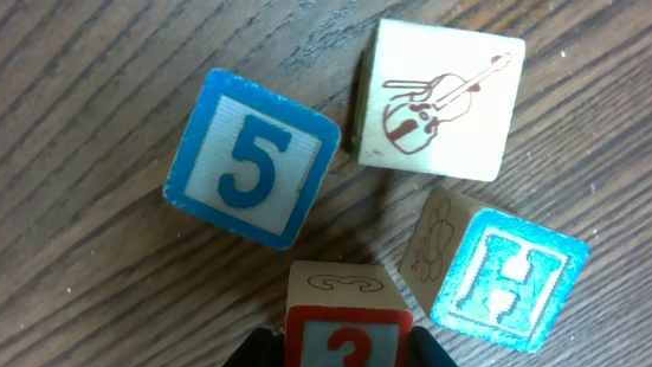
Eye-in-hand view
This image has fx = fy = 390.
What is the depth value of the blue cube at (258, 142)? 7.9 cm
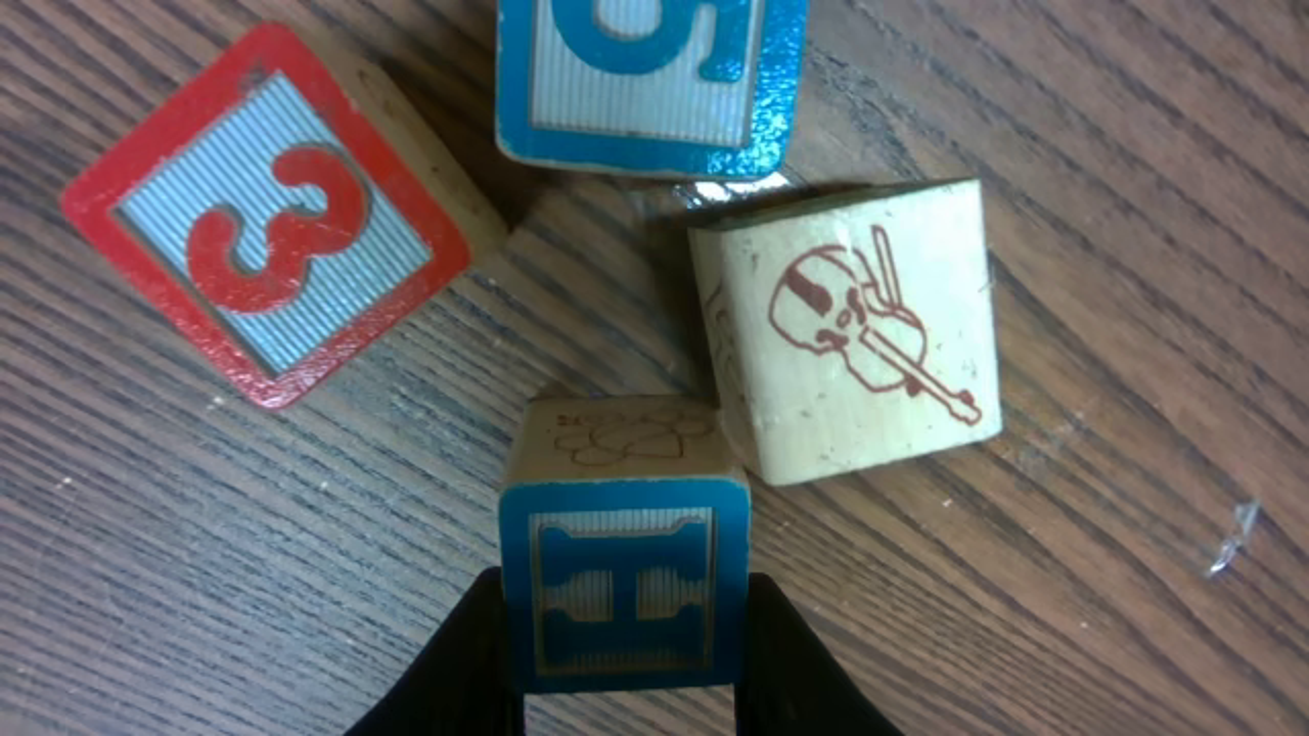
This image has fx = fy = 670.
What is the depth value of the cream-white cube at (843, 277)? 7.3 cm
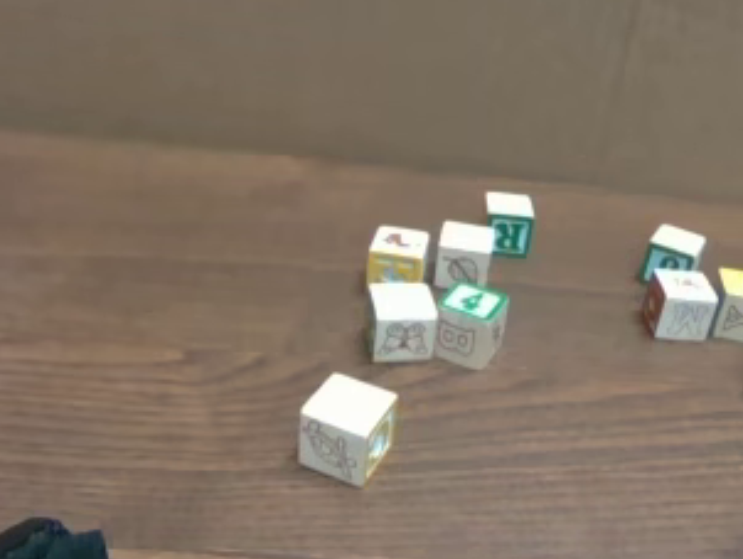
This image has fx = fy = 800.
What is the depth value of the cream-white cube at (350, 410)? 32.3 cm
